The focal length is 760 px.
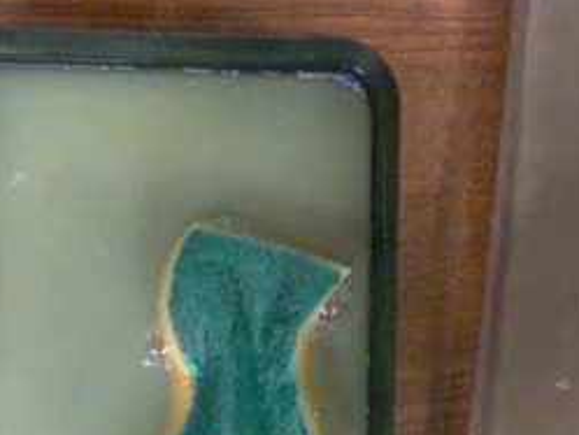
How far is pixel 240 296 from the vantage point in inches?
11.89

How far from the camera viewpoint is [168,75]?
32.5cm

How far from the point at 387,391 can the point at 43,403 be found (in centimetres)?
14.3

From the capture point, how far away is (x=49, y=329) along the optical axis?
1.035ft

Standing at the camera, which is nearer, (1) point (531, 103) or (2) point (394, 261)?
(2) point (394, 261)

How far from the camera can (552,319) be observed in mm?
330

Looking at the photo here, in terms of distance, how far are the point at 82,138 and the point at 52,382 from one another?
10.3cm

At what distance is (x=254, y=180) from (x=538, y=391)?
15.4cm

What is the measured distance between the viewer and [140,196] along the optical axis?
0.323 meters

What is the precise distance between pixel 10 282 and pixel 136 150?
7.6 cm

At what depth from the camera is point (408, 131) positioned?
0.338 meters

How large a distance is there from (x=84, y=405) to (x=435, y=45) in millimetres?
220

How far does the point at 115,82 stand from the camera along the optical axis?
325 millimetres

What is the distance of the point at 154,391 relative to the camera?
0.314 m

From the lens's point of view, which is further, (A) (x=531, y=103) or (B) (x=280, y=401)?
(A) (x=531, y=103)

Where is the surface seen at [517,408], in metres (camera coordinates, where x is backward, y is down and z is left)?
(-0.325, 0.083, -0.100)

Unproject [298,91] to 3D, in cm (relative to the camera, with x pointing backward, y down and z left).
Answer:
(-32.6, -5.3, -0.4)

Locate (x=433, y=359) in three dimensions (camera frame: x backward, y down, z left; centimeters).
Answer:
(-32.6, 6.2, -6.3)

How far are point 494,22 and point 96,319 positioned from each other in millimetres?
221

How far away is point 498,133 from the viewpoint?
13.37 inches
